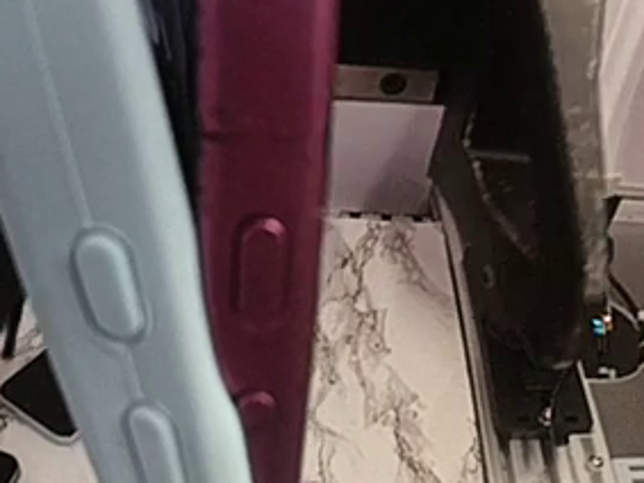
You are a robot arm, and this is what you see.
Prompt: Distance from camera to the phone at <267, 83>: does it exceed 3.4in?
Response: nope

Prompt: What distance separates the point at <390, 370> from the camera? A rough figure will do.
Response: 54cm

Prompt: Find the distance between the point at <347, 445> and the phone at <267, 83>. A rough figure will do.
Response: 46cm

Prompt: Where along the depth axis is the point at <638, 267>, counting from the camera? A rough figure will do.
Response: 65cm

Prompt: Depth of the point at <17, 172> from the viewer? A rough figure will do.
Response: 5cm

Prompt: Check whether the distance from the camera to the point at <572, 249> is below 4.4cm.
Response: nope

